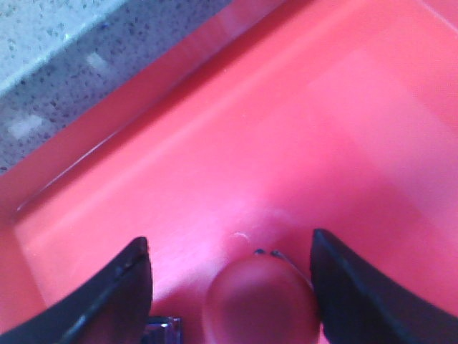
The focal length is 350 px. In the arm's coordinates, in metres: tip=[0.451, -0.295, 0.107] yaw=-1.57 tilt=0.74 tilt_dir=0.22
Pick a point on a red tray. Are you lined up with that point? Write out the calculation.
Red tray: at (300, 142)
Going straight down, the gripper lands at: (235, 260)
Error right in the image ≈ 0.025 m
Error up in the image ≈ 0.069 m
Image right, in the arm's axes = (cos(yaw), sin(yaw)) = (cos(-1.57), sin(-1.57)) = (0.001, -1.000)
Image up, in the arm's axes = (-sin(yaw), cos(yaw)) = (1.000, 0.001)
Move = error right × image right + error up × image up = 0.025 × (0.001, -1.000) + 0.069 × (1.000, 0.001) = (0.069, -0.025) m
New position = tip + move = (0.451, -0.295) + (0.069, -0.025) = (0.520, -0.320) m
Length of the move = √(0.069² + (-0.025)²) = 0.073 m
Lined up (within 0.02 m)? 0.073 ≥ 0.02, so no
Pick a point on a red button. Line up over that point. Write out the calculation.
Red button: at (262, 302)
Going straight down, the gripper lands at: (235, 260)
Error right in the image ≈ 0.009 m
Error up in the image ≈ -0.013 m
Image right, in the arm's axes = (cos(yaw), sin(yaw)) = (cos(-1.57), sin(-1.57)) = (0.001, -1.000)
Image up, in the arm's axes = (-sin(yaw), cos(yaw)) = (1.000, 0.001)
Move = error right × image right + error up × image up = 0.009 × (0.001, -1.000) + (-0.013) × (1.000, 0.001) = (-0.013, -0.009) m
New position = tip + move = (0.451, -0.295) + (-0.013, -0.009) = (0.438, -0.304) m
Length of the move = √((-0.013)² + (-0.009)²) = 0.016 m
Lined up before the move (within 0.02 m)? 0.016 < 0.02, so yes
